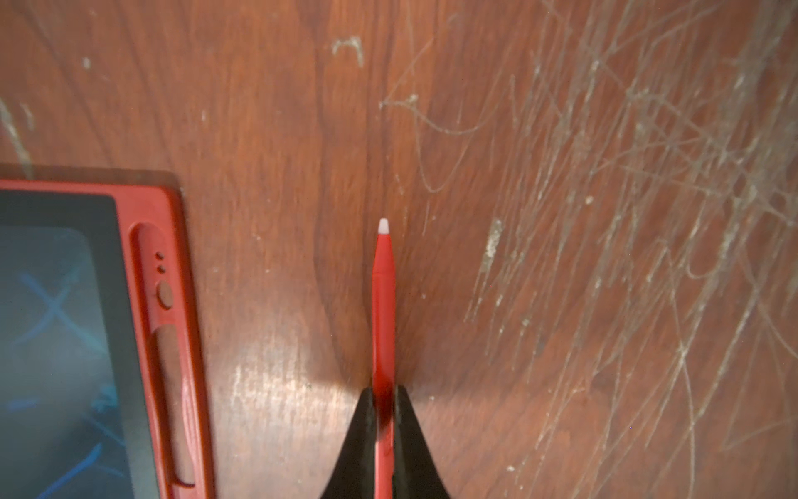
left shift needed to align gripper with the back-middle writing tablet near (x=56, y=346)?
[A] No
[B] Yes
[B] Yes
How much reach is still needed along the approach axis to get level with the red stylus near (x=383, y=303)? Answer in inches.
0.3 inches
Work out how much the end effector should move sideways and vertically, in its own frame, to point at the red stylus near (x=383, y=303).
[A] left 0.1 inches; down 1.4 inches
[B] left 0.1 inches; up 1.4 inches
[B] left 0.1 inches; up 1.4 inches
